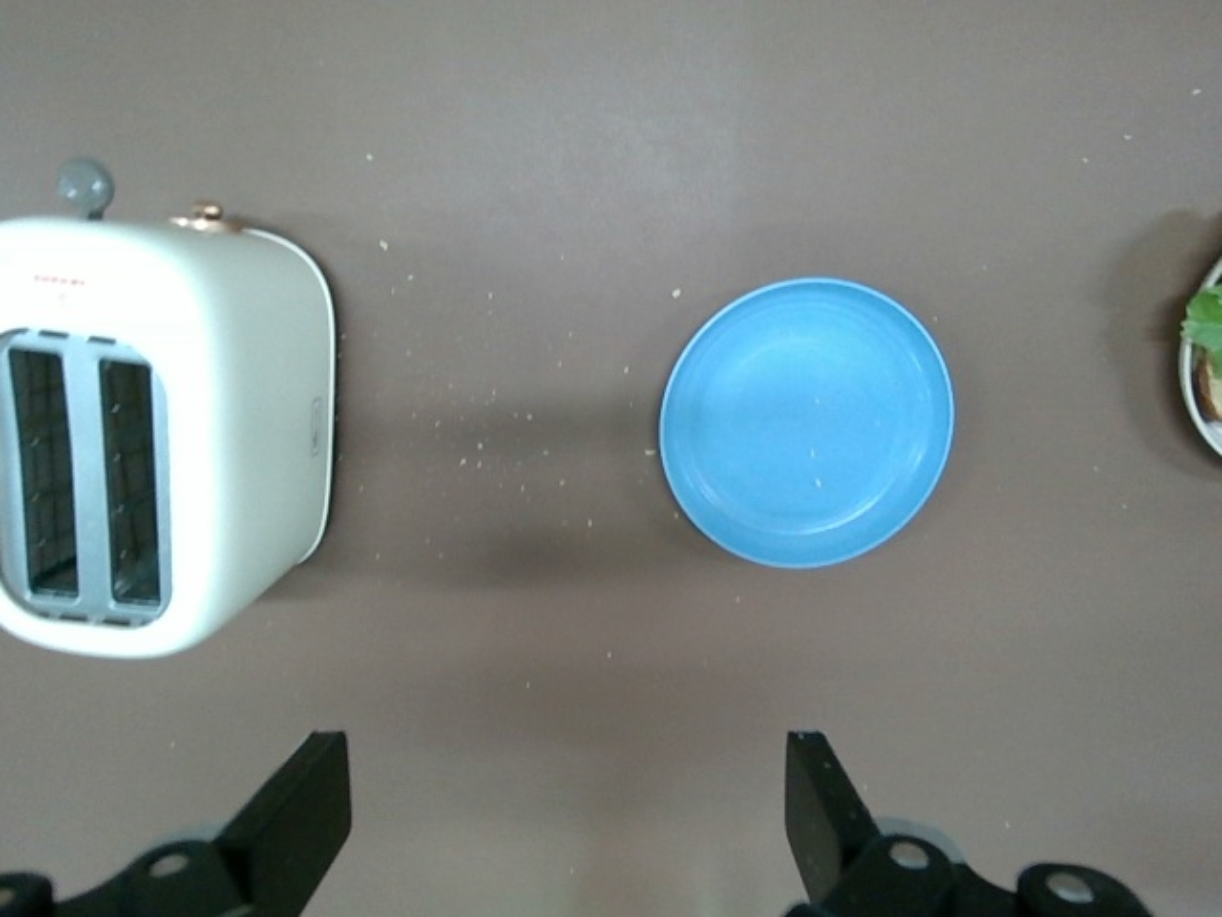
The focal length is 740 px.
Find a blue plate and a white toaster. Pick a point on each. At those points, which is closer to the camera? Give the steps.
Blue plate: pixel (808, 405), depth ≈ 51.2 cm
White toaster: pixel (167, 352), depth ≈ 34.4 cm
Comparison: 34.4 < 51.2
Answer: white toaster
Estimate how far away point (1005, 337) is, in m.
0.507
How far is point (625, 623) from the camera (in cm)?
56.1
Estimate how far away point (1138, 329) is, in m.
0.506
